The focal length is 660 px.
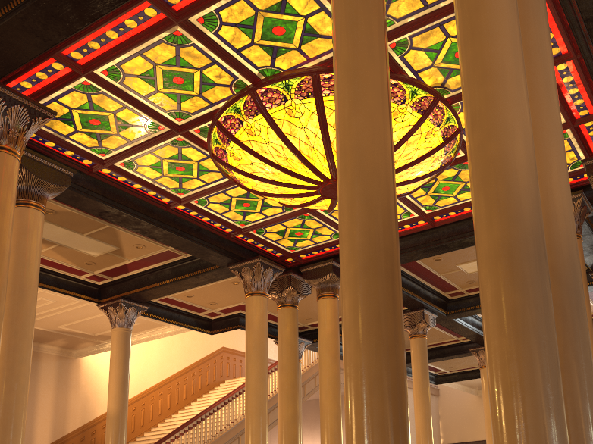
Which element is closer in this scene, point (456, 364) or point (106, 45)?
point (106, 45)

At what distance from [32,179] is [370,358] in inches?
218

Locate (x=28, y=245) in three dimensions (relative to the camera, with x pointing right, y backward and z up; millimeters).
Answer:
(-2861, -7490, -287)

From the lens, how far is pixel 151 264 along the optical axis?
38.2 feet

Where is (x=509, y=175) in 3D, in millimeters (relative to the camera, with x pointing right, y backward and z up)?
(1059, -3301, 236)

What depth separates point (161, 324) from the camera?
15.4 metres

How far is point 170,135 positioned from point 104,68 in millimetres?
1174

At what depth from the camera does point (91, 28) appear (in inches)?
250

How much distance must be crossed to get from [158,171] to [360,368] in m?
5.87

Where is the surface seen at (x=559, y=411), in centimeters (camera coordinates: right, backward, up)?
(121, -282, -85)

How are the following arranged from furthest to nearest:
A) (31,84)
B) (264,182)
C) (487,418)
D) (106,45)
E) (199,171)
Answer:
(487,418) > (199,171) > (264,182) > (31,84) > (106,45)

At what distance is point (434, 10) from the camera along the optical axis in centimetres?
615

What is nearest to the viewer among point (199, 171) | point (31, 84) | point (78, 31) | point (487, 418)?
point (78, 31)

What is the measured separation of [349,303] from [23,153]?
14.8 feet

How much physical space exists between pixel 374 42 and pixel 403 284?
8544 millimetres

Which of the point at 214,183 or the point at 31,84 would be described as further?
the point at 214,183

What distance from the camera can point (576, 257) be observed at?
12.7 feet

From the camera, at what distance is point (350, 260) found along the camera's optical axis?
12.1ft

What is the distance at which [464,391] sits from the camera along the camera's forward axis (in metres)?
24.0

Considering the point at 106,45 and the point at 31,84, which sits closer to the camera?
the point at 106,45

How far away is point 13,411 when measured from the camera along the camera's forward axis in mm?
6746

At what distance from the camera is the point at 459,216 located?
9942 mm

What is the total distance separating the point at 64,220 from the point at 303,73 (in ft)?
16.1
